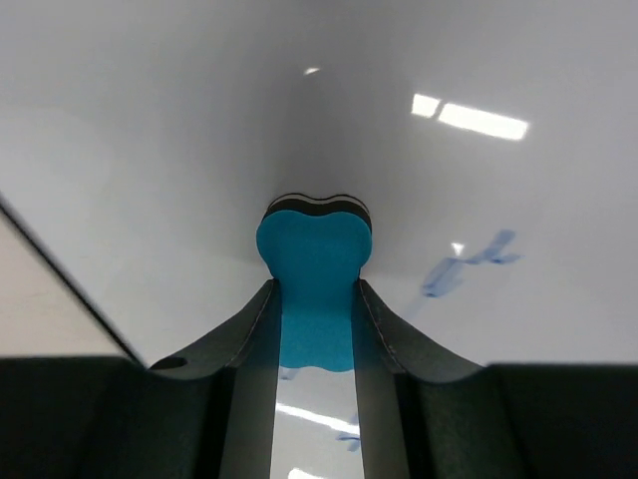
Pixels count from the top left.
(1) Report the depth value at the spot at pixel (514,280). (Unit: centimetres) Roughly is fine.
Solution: around 16 cm
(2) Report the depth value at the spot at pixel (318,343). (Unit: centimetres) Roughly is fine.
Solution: around 16 cm
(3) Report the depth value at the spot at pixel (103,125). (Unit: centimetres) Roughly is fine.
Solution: around 14 cm
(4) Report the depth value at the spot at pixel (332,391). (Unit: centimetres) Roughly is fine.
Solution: around 20 cm
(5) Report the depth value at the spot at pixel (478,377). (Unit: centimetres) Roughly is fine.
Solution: around 4 cm
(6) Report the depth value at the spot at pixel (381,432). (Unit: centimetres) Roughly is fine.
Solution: around 7 cm
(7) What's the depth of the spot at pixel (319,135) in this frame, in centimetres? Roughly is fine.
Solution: around 14 cm
